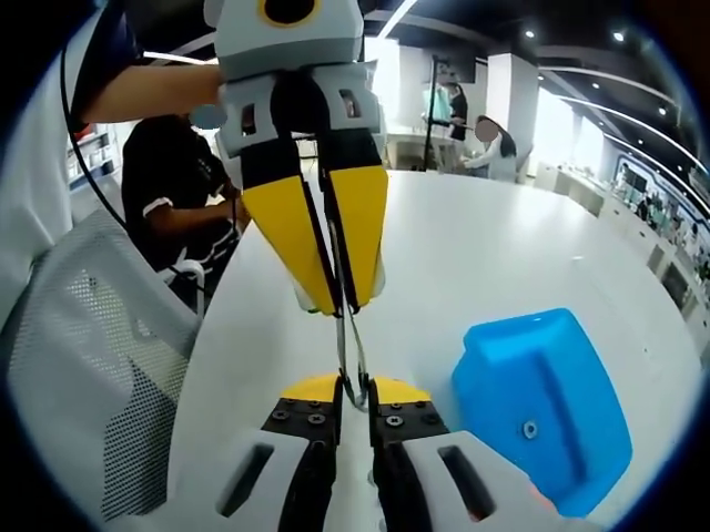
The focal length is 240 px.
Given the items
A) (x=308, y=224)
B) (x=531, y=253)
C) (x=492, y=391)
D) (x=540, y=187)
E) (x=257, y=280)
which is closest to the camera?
(x=308, y=224)

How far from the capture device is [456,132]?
1.851 m

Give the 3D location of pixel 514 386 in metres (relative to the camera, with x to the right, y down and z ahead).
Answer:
(0.130, 0.095, 0.146)

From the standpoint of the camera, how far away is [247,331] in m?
0.194

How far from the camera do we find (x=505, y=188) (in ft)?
1.925

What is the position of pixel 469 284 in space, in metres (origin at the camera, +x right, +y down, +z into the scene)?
(0.130, 0.015, 0.250)

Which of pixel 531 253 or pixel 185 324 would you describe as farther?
pixel 531 253

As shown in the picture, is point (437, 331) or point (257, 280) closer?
point (437, 331)

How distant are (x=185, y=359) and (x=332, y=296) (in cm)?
20.6

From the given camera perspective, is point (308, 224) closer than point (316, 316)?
Yes

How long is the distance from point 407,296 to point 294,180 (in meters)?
0.185

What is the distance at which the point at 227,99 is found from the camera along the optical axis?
3.12 inches

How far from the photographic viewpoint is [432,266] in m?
0.275

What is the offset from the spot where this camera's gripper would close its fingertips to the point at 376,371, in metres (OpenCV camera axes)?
(0.011, 0.016, 0.044)

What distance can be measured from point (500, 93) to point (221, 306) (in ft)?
14.872

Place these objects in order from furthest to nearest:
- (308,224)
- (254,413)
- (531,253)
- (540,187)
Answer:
1. (540,187)
2. (531,253)
3. (254,413)
4. (308,224)

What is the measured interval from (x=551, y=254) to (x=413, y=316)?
1.031ft

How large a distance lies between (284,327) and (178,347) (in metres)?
0.115

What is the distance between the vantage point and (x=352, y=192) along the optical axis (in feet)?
0.245

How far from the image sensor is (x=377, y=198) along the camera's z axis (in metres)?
0.075

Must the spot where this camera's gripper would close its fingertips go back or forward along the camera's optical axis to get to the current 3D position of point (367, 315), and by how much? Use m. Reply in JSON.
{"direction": "forward", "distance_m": 0.089}

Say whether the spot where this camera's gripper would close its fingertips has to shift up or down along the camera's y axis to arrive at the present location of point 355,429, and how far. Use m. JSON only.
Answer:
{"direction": "down", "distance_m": 0.045}

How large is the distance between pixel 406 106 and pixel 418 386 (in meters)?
4.162

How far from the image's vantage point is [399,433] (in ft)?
0.201

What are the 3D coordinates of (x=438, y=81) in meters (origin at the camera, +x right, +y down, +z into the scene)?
(0.621, -1.453, 1.272)

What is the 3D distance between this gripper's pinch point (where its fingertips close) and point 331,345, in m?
0.068

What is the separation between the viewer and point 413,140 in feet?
6.045
